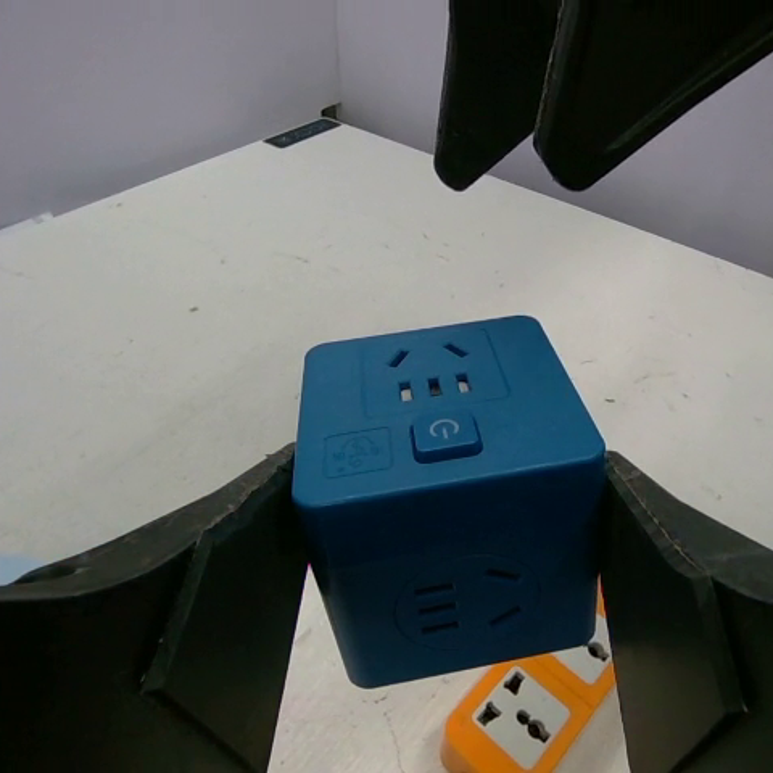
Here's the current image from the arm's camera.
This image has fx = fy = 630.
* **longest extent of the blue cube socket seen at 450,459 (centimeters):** 8
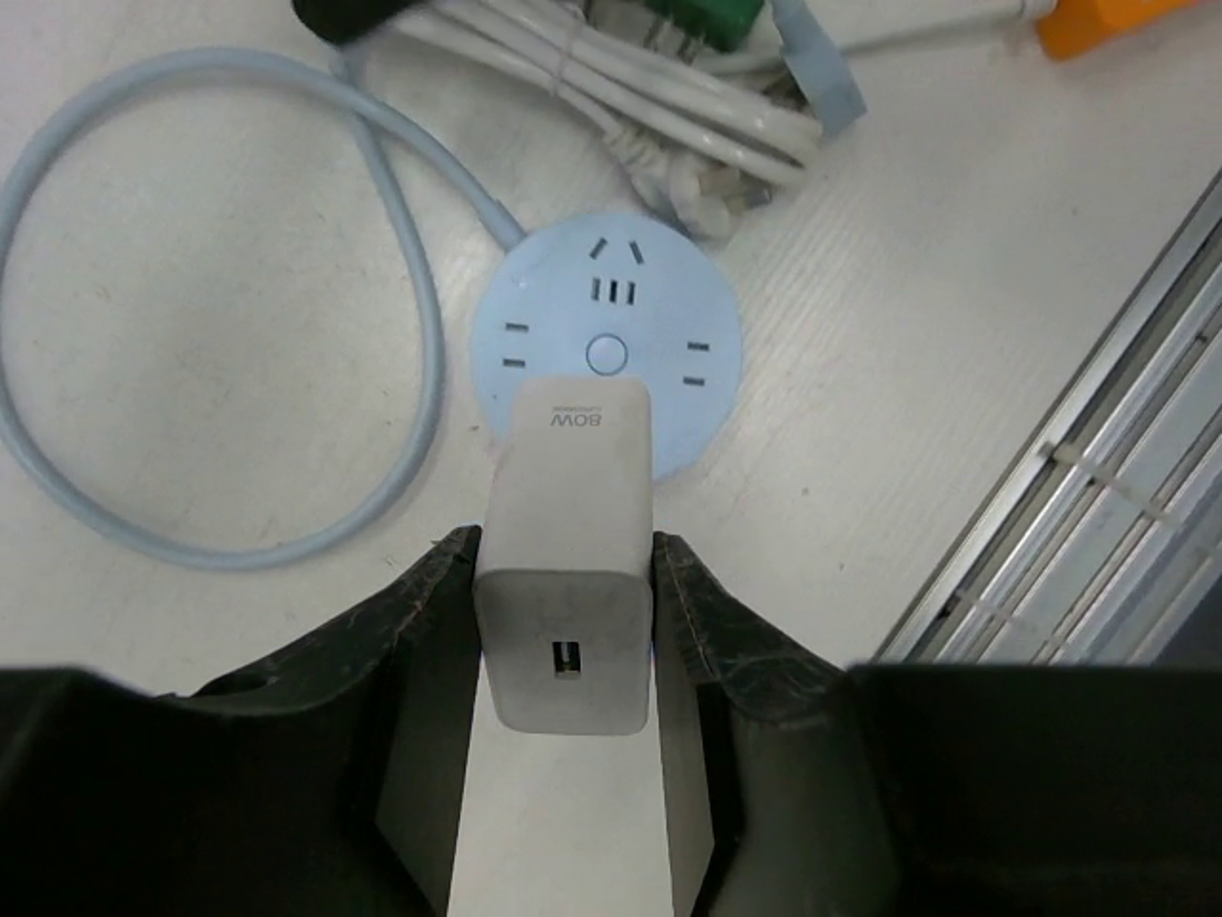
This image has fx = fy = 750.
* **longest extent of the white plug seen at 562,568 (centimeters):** 7
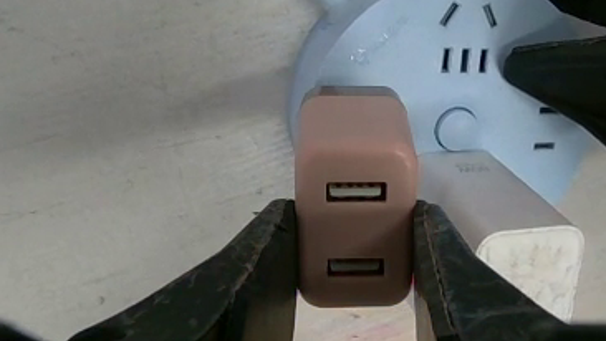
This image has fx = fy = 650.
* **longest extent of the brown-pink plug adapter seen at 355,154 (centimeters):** 5
